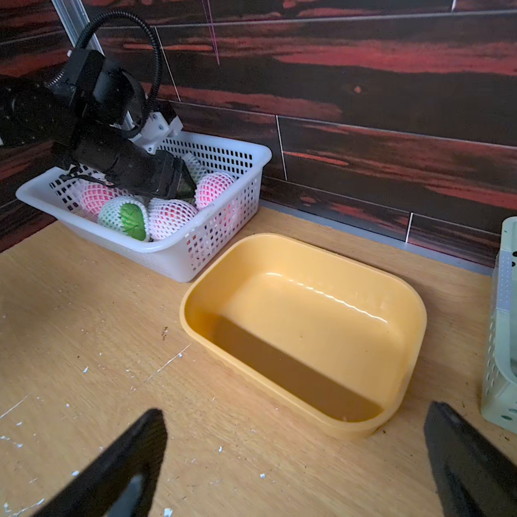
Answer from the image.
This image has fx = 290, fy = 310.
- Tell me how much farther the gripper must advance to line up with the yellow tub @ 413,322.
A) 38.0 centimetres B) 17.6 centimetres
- B)
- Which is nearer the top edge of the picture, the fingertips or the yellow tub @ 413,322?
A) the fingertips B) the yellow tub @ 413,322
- B)
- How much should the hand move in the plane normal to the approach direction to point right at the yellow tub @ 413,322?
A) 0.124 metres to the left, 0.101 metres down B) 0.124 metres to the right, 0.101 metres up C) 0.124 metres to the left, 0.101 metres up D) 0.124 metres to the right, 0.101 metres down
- D)
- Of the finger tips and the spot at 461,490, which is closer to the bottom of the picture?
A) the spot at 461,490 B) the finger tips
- A)
